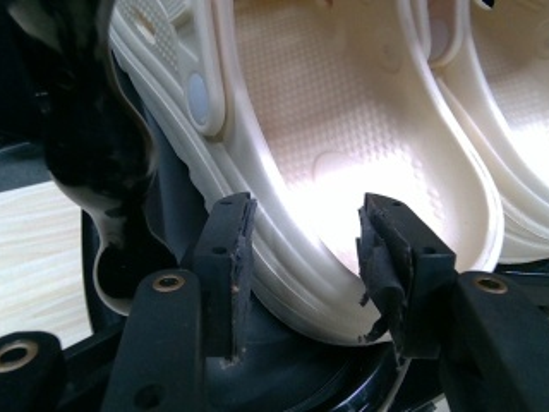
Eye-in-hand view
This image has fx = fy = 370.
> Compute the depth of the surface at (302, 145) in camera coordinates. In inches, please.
5.9 inches
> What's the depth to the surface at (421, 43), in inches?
5.4 inches
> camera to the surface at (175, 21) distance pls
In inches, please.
4.6 inches
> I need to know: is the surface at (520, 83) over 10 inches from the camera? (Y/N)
N
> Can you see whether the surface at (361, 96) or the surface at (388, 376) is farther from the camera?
the surface at (361, 96)
